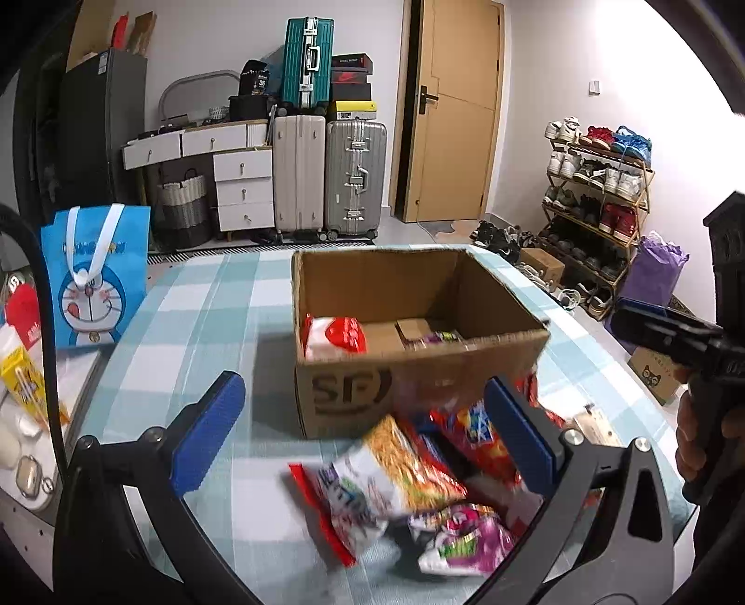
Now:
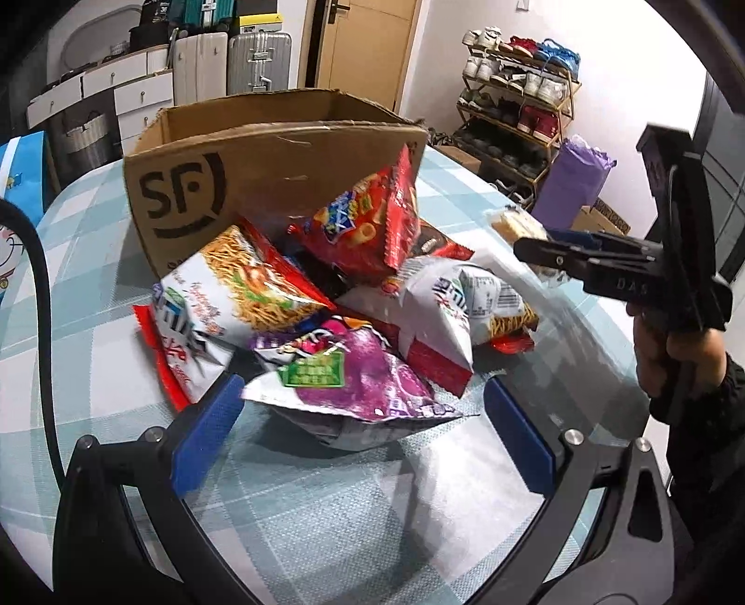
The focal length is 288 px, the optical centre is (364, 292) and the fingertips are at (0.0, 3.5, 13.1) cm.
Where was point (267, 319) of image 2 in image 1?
[424, 507]
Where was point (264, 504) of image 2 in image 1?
out of view
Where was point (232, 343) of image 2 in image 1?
[392, 518]
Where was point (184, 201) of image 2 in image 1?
[350, 395]
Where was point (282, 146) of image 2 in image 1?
[440, 363]
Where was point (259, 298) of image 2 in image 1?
[421, 495]
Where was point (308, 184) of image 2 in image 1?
[452, 385]
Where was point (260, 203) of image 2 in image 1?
[411, 396]
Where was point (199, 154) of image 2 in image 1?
[372, 368]
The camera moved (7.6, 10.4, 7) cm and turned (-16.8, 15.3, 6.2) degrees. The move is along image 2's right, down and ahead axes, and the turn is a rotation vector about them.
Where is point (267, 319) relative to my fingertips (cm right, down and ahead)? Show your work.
In image 1: (424, 507)
Lens distortion: too large to triangulate
Estimated depth ≈ 18.0 cm
Right of the camera ≈ -6.4 cm
Down from the camera ≈ 1.7 cm
Offset = (right, down, depth) − fingertips = (-6.4, 1.7, 18.0) − (0.0, 3.5, 13.1) = (-6.4, -1.8, 4.9) cm
If I closed now, would that point be between the fingertips? no
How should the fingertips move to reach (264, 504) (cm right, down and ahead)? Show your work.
In image 1: out of view, so can't triangulate
Estimated depth ≈ 15.8 cm
Right of the camera ≈ -7.3 cm
Down from the camera ≈ 15.4 cm
Offset = (right, down, depth) − fingertips = (-7.3, 15.4, 15.8) − (0.0, 3.5, 13.1) = (-7.3, 11.9, 2.7) cm
If I closed now, would that point be between the fingertips? no
